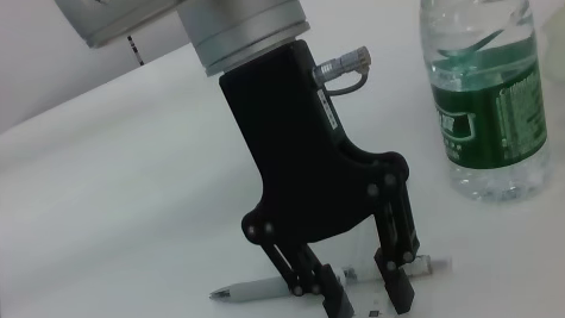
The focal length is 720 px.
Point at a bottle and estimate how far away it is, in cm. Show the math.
Position in the image: (477, 20)
Opposite edges: (428, 71), (536, 57)
Size in pixels = √((536 - 428)² + (71 - 57)²) = 109 px
Physical size ≈ 5.7 cm
Distance from the camera = focal length · physical size / size in pixels = 720 · 5.7 / 109 = 37.7 cm
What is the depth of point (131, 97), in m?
0.78
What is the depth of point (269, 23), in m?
0.31
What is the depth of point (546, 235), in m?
0.41
